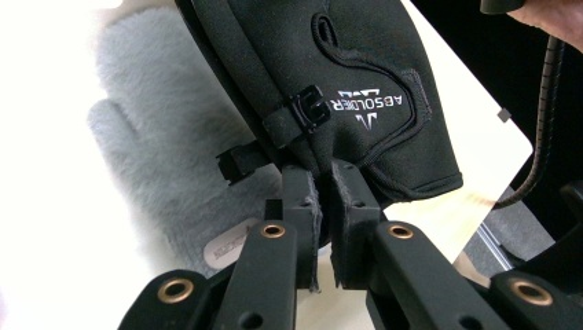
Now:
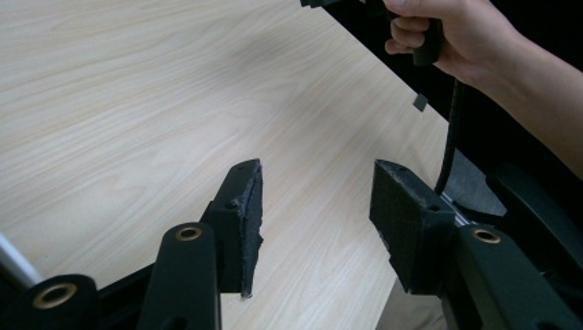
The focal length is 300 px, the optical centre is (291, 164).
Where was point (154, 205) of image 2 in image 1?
hidden
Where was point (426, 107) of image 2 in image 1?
[509, 121]
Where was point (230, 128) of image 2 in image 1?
hidden
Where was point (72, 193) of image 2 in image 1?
hidden
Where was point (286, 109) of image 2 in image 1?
hidden
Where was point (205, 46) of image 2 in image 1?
hidden
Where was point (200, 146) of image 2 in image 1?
hidden
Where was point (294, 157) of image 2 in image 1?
hidden
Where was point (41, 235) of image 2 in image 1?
hidden
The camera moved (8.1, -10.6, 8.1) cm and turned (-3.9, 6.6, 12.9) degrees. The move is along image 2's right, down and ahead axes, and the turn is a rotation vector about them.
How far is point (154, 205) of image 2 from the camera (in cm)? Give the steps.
Same point in image 1: hidden, so can't triangulate
Depth by eye ≈ 24.7 cm
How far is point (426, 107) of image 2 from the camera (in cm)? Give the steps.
Same point in image 1: (509, 121)
Lens distortion: small
With the camera's turn undone = (509, 121) rotated by (3.9, -6.6, -12.9) degrees = (447, 62)
Disparity in y = 62 - 107 = -45 px
Pixels from centre = 62 - 164 = -102 px
Depth = (focal length × move down - pixels from centre × move ahead) / disparity = (300 × (-10.6) - (-102) × 8.1) / (-45) = (-3180 - (-826.2)) / (-45) = -2353.8 / (-45) = 52.3 cm
